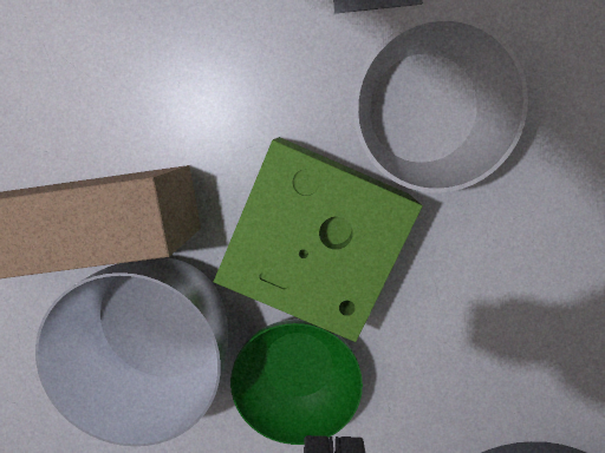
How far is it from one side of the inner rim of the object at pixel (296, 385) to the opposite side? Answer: Roughly 10.4 cm
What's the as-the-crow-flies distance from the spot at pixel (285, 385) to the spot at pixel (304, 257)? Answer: Roughly 14.5 cm
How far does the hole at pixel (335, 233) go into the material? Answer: Roughly 1.7 cm
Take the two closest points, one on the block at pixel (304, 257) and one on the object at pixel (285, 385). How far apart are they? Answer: Roughly 0.9 cm
